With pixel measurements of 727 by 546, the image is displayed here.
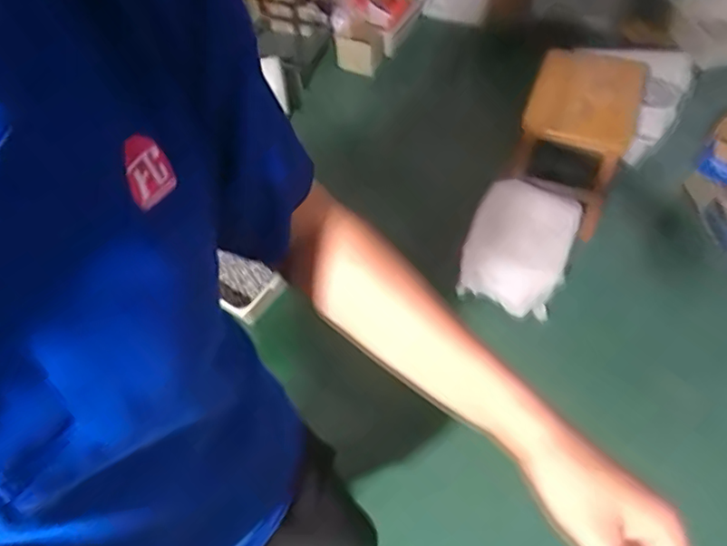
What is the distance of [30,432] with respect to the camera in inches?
7.95

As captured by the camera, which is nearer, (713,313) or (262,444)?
(262,444)

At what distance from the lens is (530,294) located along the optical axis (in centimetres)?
139.8

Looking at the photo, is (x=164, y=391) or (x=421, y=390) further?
(x=421, y=390)

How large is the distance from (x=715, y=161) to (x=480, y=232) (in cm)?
64.3

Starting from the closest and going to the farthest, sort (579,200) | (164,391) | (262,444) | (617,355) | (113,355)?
(113,355) < (164,391) < (262,444) < (579,200) < (617,355)

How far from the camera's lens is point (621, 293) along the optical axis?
6.273 ft

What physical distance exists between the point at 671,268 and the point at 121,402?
1835 mm

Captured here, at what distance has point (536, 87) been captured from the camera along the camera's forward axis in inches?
57.72

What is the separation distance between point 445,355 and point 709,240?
155.5cm

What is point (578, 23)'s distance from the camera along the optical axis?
2291 mm

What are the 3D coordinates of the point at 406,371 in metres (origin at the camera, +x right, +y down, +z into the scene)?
(0.029, 0.067, 0.390)

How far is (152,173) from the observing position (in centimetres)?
24.5

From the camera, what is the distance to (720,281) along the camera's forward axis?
5.355ft

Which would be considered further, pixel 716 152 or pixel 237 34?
pixel 716 152

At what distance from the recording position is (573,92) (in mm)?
1382

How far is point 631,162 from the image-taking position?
68.78 inches

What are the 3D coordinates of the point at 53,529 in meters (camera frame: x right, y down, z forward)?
(-0.123, 0.102, 0.228)

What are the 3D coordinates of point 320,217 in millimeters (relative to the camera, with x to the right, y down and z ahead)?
(-29, -38, 387)

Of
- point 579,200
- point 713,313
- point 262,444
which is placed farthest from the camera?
point 713,313

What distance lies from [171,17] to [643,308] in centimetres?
189.3

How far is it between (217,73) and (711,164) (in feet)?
5.264

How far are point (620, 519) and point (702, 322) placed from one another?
161.7 centimetres
